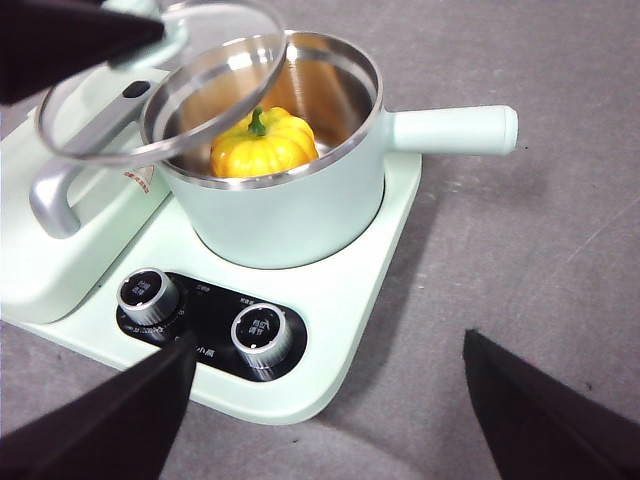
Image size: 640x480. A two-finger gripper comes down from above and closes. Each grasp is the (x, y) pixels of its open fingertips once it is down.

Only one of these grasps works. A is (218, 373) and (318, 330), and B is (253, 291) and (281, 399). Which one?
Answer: A

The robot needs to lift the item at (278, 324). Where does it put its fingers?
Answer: [[221, 349], [308, 326]]

